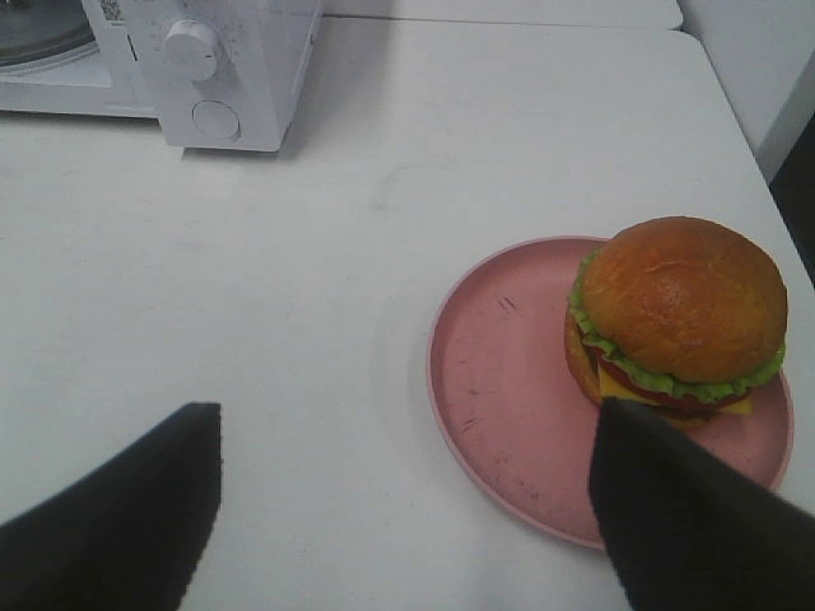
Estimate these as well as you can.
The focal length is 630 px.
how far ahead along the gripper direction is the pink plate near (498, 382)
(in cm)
24.0 centimeters
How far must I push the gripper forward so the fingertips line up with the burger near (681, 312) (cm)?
18.3 centimeters
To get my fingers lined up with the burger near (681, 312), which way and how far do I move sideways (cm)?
13.8 centimeters to the right
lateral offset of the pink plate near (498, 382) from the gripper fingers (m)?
0.061 meters to the right
